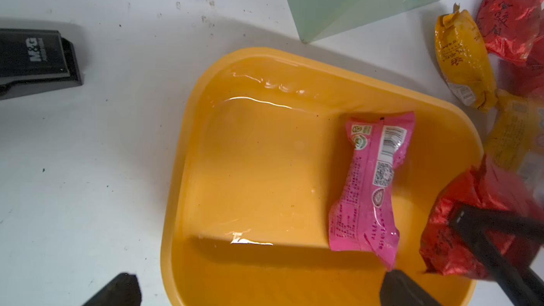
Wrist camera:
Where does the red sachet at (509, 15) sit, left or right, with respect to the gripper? right
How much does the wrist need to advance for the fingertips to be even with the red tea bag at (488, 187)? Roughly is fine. roughly 7 cm
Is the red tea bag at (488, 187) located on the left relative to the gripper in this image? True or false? false
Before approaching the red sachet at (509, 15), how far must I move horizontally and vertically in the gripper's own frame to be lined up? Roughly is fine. right by 28 cm and up by 7 cm
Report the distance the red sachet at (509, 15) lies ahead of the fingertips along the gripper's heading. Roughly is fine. roughly 26 cm
